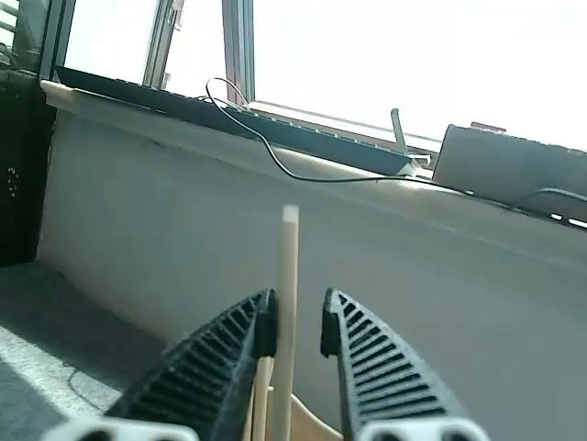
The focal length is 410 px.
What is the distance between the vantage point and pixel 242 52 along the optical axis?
81.6cm

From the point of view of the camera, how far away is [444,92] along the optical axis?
2.309 ft

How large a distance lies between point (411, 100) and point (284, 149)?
0.426 meters

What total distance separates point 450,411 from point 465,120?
0.701 meters

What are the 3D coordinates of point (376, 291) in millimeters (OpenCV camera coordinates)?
(68, 67, 392)

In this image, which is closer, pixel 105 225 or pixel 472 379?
pixel 472 379

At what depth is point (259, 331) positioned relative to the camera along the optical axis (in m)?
0.113

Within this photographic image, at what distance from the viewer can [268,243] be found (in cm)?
44.4

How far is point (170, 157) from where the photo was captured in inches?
19.63

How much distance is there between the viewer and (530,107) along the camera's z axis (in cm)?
65.1

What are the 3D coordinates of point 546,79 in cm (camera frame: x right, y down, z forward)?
(36.8, -21.5, 63.0)

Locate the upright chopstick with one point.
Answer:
(291,249)

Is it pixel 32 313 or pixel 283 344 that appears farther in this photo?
pixel 32 313

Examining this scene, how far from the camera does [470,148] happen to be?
32.9 cm

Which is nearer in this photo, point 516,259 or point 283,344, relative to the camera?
point 283,344

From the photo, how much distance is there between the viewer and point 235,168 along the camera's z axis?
45.7 cm

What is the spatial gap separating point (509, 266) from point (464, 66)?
0.456m

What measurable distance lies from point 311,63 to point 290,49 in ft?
0.169
